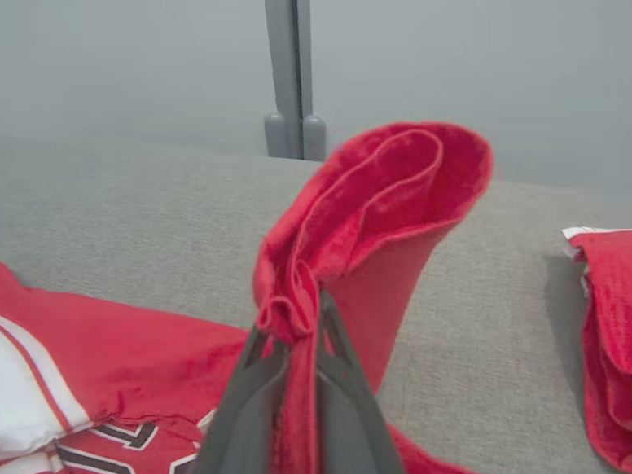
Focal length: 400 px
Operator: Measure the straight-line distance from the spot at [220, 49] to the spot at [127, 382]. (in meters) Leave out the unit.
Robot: 0.590
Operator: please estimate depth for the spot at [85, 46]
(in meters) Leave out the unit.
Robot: 0.692
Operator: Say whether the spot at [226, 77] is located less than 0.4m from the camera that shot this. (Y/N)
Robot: N.
